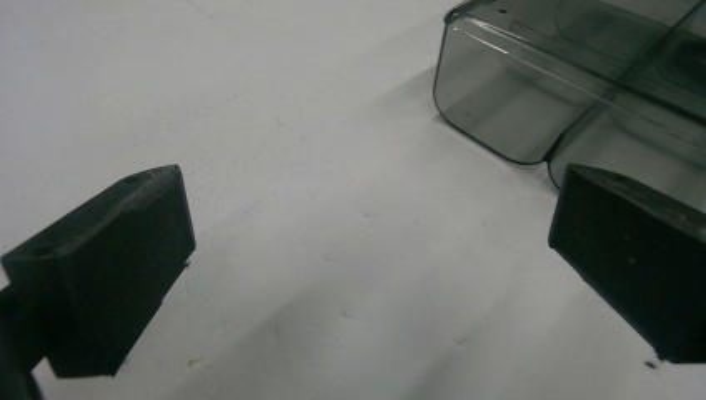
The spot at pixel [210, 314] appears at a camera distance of 4.5 in.
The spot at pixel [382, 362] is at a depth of 4.2 in.
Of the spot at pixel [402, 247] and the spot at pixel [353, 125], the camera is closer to the spot at pixel [402, 247].
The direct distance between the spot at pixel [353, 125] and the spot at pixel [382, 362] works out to 4.2 in.
